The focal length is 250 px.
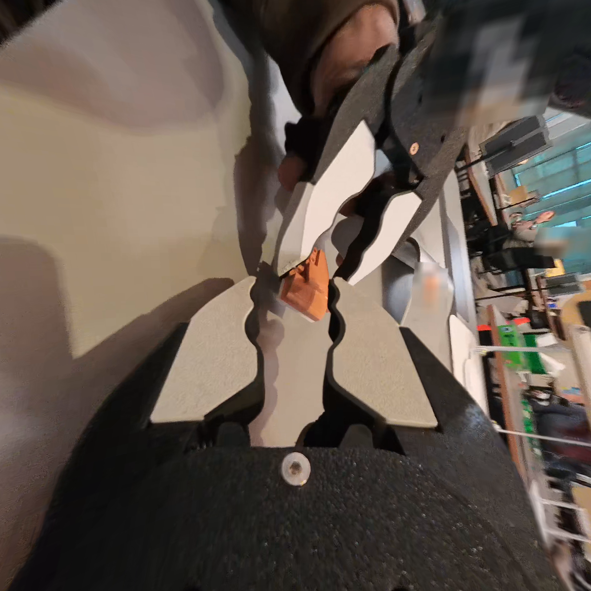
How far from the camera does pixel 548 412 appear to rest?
5.394 ft

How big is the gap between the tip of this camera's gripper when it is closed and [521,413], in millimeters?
2021

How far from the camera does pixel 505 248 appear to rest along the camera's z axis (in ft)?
10.53

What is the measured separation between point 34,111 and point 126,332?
0.11 meters

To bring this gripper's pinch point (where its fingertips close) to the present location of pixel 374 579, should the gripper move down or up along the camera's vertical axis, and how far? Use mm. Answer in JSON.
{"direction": "down", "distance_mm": 52}

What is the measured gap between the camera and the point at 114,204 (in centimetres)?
12.7

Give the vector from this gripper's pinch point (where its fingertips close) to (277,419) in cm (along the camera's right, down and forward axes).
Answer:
(-1.2, 9.2, 2.3)

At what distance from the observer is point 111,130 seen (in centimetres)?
13.4

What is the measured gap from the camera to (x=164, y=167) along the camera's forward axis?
0.15 meters

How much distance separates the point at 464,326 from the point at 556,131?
23.492 ft

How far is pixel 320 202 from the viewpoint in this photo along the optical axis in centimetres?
13.6

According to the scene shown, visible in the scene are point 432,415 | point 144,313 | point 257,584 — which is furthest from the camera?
point 144,313

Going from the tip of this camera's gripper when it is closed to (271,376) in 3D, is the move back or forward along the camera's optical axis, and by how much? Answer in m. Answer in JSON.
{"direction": "forward", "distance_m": 0.027}

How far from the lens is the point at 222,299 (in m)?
0.11

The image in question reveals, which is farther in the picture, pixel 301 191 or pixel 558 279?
pixel 558 279

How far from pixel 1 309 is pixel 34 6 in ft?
0.50

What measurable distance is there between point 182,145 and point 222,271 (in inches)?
3.36

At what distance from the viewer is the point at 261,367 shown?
77 millimetres

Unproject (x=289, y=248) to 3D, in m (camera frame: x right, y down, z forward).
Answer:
(-0.004, -0.028, 0.145)

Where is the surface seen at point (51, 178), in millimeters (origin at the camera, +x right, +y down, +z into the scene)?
(-111, -53, 113)

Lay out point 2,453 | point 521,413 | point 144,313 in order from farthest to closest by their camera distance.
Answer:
point 521,413, point 144,313, point 2,453

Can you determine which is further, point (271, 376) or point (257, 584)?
point (271, 376)

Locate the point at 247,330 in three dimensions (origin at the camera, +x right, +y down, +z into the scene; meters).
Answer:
(-0.018, 0.013, 0.095)

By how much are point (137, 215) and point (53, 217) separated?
33 mm

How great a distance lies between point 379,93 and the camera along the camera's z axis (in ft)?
0.41

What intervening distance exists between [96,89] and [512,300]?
452.5 centimetres

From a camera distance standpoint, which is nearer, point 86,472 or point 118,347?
point 86,472
